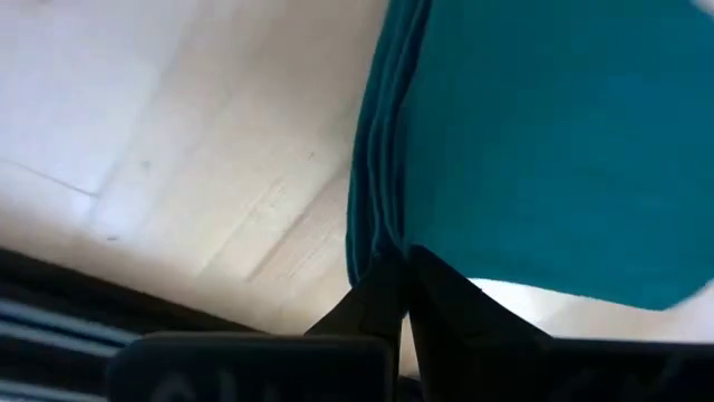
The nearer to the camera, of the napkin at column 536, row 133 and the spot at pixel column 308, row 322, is the napkin at column 536, row 133.
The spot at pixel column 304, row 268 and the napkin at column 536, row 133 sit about 11.5 cm from each other.
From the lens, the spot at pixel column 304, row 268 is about 17.1 cm away.
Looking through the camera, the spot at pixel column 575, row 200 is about 15.9 cm away.
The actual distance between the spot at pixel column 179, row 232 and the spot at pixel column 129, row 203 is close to 2.1 cm.
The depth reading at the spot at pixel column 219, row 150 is 12.9 cm.
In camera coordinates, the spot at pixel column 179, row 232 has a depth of 14.7 cm.
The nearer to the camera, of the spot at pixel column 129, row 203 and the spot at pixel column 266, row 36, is the spot at pixel column 266, row 36.
